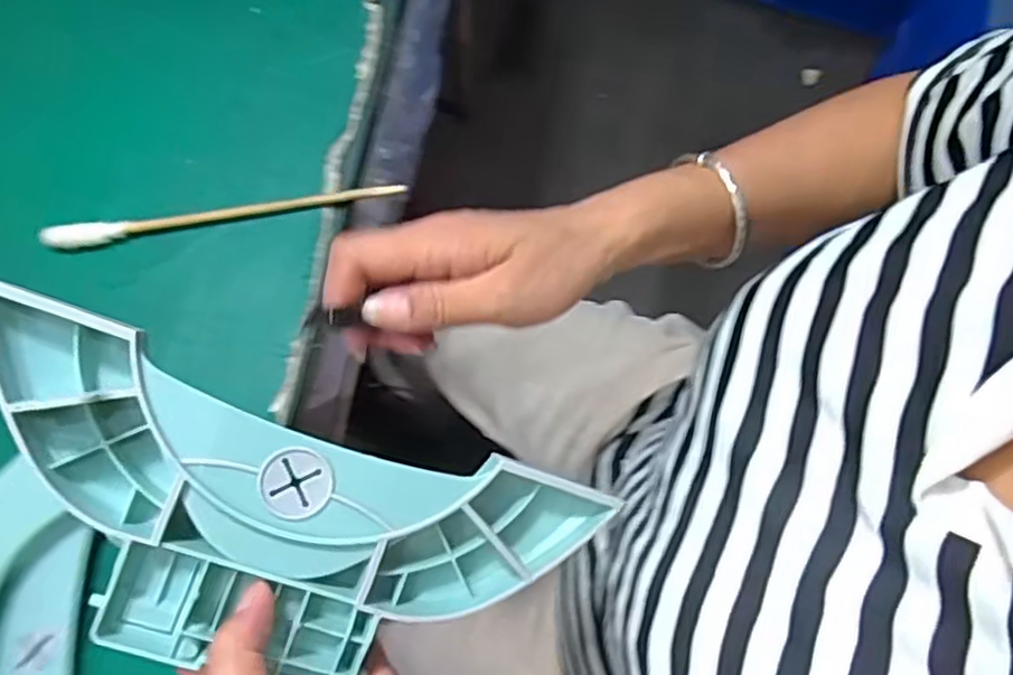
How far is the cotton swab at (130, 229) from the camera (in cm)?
45.7
